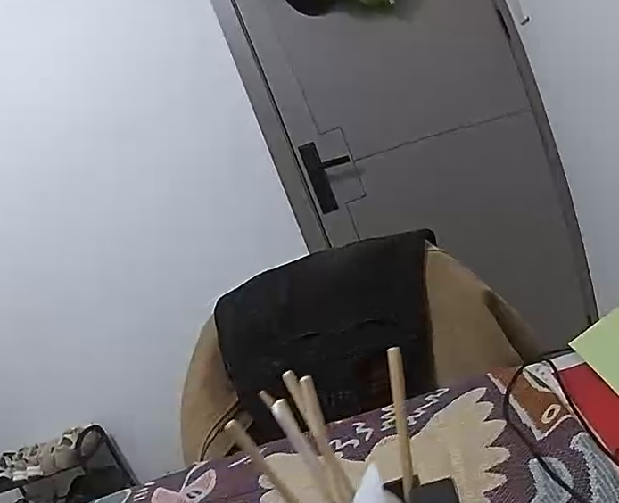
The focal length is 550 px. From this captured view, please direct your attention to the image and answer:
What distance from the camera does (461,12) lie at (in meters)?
1.658

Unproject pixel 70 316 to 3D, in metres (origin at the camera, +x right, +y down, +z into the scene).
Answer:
(-0.901, 0.197, 1.932)

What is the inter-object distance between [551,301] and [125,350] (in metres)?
1.545

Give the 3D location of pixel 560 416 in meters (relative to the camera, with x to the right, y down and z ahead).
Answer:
(0.224, 0.138, 0.436)

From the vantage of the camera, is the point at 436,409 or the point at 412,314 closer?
the point at 436,409

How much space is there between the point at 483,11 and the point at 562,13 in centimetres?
44.1

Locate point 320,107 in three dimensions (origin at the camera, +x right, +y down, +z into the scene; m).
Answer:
(0.028, -0.474, 1.752)

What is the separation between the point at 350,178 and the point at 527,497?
148.2 centimetres

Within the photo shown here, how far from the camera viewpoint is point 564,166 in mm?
1674

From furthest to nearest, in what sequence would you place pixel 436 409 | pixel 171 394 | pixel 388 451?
pixel 171 394 > pixel 436 409 > pixel 388 451

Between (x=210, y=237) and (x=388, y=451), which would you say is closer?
(x=388, y=451)

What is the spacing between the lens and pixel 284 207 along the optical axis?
1815 mm

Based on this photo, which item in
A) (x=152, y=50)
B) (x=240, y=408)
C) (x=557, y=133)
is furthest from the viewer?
(x=152, y=50)

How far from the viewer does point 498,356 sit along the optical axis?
631mm

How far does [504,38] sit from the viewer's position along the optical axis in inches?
65.29

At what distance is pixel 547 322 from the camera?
5.907ft

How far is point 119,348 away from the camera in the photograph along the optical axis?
1.937 metres

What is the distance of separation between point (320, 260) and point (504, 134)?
1.185m

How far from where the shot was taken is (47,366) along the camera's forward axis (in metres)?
1.972

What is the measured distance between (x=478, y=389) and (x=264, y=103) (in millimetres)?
1400

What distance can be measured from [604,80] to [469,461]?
3.659 feet

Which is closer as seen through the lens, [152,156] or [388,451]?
[388,451]

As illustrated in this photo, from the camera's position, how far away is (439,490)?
8.93 inches
